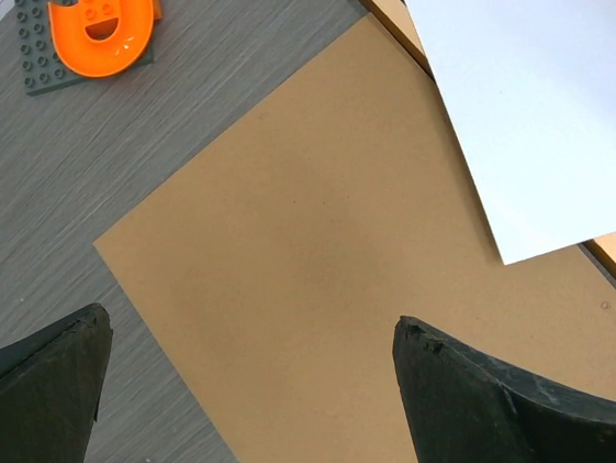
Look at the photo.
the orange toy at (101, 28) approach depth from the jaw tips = 13.2 inches
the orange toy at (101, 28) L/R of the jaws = Left
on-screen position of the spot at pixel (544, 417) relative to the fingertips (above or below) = Below
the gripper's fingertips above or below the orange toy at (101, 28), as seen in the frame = Below
